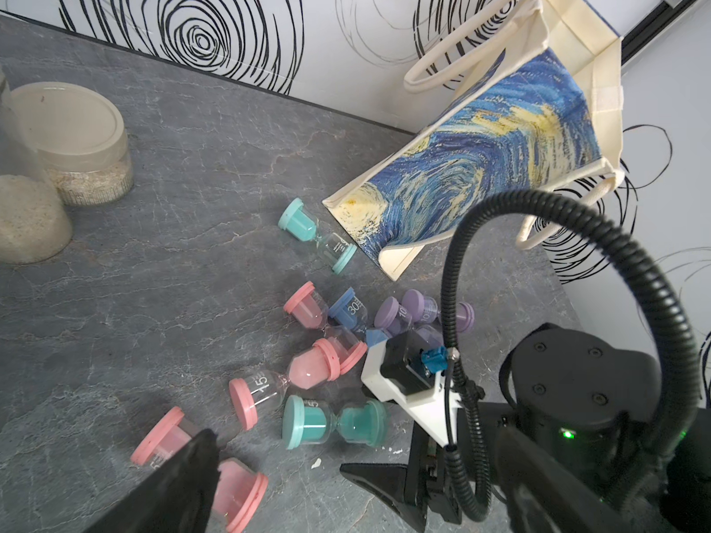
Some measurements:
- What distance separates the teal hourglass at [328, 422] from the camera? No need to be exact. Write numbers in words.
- thirty centimetres
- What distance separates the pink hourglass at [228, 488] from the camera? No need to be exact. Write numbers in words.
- twenty-four centimetres
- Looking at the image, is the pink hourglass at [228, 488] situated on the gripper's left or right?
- left
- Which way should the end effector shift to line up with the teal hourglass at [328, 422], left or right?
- left
